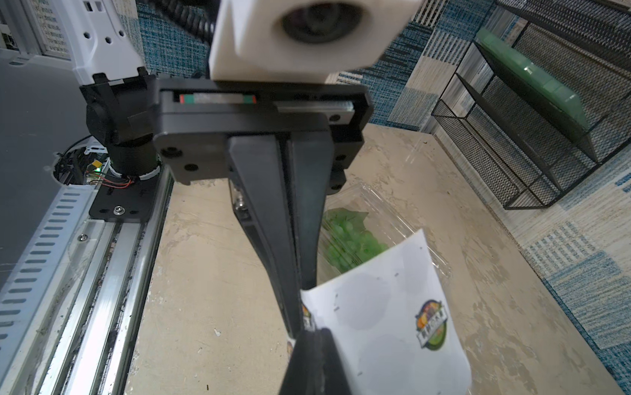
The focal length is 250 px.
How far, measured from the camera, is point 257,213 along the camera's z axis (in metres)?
0.104

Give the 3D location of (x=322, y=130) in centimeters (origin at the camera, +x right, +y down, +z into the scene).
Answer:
(0.3, -2.9, 11.8)

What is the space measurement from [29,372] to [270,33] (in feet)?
1.210

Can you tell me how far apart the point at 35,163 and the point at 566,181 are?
94.1cm

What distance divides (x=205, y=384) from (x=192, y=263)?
139 millimetres

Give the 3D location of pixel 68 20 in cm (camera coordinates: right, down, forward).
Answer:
(-26.5, -17.6, 27.4)

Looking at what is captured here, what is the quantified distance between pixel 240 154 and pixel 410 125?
86.3 cm

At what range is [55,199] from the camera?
1.136 ft

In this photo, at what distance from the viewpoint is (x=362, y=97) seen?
135mm

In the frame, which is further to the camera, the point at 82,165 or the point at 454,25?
the point at 454,25

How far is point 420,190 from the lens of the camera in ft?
2.014

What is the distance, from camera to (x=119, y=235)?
34.4 cm

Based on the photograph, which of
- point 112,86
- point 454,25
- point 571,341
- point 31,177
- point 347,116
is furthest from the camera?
point 454,25

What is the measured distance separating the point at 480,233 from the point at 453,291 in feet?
0.662

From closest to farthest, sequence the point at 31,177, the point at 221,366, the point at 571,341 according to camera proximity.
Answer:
the point at 221,366 < the point at 31,177 < the point at 571,341

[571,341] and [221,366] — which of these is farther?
[571,341]

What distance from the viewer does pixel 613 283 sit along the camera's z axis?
0.457 m

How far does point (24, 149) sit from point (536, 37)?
1.004 meters

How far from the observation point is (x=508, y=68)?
51.7cm

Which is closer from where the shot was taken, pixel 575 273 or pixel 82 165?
pixel 82 165

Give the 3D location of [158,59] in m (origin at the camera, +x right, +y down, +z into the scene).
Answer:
(-0.371, -0.304, 0.606)

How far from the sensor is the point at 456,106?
77.6 centimetres

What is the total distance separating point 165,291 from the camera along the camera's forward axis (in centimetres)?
31.4
